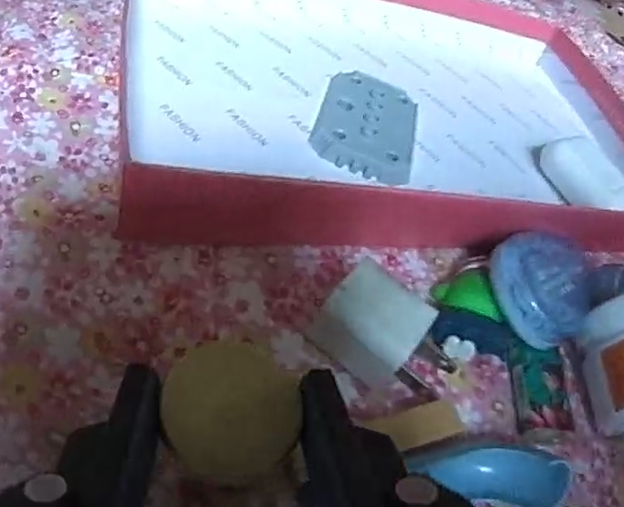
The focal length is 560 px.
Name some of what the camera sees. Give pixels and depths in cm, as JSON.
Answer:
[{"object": "red box", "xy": [393, 210], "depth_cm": 18.1}, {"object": "white plug cube", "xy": [375, 318], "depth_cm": 15.5}, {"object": "round tan disc", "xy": [229, 419], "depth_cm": 11.1}, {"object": "pale blue round lid", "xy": [540, 286], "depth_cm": 17.7}]

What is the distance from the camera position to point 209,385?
0.11m

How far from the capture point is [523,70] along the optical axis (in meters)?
0.34

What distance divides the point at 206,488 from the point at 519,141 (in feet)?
0.76

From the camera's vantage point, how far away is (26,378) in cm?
13.7

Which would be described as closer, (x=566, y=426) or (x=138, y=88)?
(x=566, y=426)

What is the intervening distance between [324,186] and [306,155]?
56mm

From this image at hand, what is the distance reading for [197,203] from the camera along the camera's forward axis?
162 mm

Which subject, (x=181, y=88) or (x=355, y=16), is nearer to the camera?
(x=181, y=88)

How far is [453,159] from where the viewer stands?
25.0 cm

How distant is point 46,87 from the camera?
0.20 m

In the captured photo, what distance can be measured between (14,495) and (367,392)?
11.3 cm

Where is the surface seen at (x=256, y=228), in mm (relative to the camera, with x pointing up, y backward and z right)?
(8, -178, -18)

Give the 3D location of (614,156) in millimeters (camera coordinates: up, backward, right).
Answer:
(56, -301, 185)

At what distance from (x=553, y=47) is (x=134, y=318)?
32.9cm

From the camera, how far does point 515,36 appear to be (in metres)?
0.34

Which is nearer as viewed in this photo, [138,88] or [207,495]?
[207,495]

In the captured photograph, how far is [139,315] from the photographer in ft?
0.53
